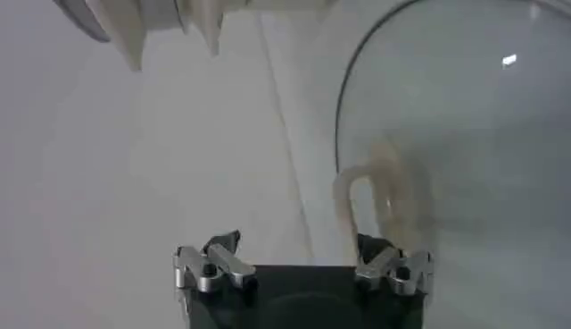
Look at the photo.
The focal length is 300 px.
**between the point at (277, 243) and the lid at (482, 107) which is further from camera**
The point at (277, 243) sits farther back.

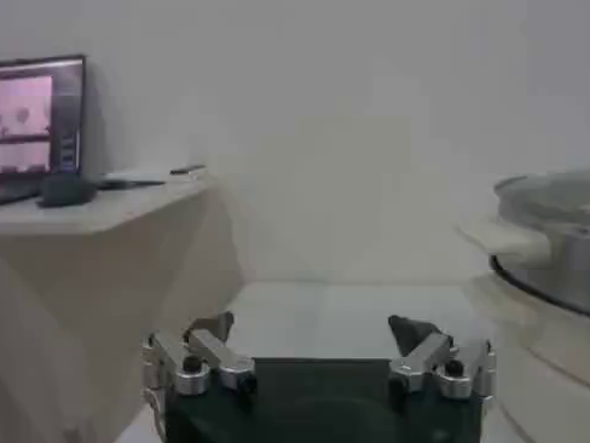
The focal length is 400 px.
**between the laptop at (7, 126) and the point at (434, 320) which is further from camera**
The laptop at (7, 126) sits farther back.

